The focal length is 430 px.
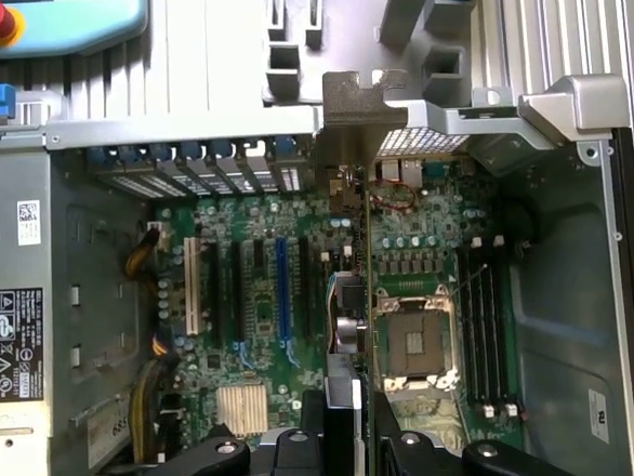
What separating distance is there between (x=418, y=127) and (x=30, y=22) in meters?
0.379

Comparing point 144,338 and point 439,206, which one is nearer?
point 144,338

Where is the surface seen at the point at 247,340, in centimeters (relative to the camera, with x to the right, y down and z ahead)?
(-6.3, 9.3, 38.5)

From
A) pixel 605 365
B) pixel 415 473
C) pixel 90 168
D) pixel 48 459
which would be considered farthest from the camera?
pixel 90 168

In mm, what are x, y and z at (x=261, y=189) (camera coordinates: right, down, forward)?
(-50, -43, 378)

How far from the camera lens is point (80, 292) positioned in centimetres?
27.5

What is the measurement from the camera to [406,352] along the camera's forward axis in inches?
15.12

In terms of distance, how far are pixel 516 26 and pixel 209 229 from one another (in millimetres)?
369

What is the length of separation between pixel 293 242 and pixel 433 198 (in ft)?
0.446

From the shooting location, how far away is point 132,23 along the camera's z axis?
39.9 cm

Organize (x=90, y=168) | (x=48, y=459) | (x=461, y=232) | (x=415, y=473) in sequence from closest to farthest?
(x=415, y=473) < (x=48, y=459) < (x=90, y=168) < (x=461, y=232)

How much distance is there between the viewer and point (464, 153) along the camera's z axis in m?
0.369

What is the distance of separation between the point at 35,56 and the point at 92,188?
20.8 cm

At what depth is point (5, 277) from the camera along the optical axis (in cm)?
24.2

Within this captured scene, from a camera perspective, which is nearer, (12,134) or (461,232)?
(12,134)

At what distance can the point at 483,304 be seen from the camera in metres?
0.388

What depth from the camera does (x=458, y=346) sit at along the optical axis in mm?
386

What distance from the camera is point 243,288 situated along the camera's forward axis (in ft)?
1.271

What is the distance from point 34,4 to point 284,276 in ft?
1.127

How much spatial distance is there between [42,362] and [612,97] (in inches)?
14.37

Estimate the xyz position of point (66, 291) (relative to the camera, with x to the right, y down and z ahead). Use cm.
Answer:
(-15.5, 3.3, 25.8)

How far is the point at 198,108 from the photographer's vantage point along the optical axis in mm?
423

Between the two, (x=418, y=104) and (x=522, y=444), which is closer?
(x=418, y=104)
